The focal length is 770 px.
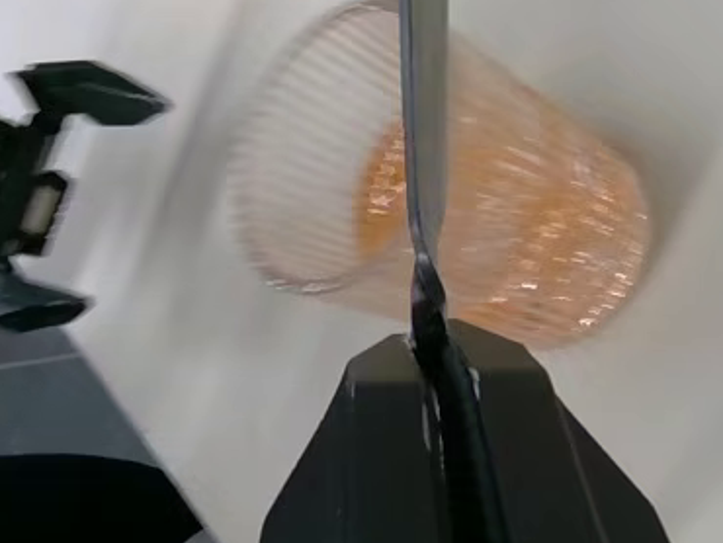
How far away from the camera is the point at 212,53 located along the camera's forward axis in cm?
36.3

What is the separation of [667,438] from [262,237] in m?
0.113

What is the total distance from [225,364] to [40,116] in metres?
0.125

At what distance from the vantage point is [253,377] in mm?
300

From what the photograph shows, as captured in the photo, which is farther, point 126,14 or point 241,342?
point 126,14

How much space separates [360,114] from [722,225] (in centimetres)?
9.5

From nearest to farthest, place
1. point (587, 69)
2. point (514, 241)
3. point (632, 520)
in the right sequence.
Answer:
point (632, 520)
point (514, 241)
point (587, 69)

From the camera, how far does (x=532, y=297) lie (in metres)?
0.192

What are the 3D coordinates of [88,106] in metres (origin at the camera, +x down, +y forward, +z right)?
(-0.063, 0.296, -0.104)

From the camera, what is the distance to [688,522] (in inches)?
7.30

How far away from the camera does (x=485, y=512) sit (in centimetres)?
6.3

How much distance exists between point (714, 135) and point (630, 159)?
2.2 centimetres

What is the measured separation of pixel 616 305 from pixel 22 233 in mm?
227

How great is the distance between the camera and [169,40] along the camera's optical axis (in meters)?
0.391

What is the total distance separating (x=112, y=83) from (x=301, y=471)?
0.789 feet

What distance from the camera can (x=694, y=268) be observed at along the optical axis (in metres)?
0.197

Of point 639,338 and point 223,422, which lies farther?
point 223,422

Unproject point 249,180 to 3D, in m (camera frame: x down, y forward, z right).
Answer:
(-0.023, 0.194, -0.028)

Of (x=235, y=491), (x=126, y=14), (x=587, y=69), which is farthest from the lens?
(x=126, y=14)

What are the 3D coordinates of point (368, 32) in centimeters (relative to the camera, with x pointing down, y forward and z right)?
(-5.4, 17.6, 0.1)

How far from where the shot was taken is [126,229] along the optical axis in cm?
38.3

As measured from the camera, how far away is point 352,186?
8.31 inches

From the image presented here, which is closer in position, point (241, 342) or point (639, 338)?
point (639, 338)
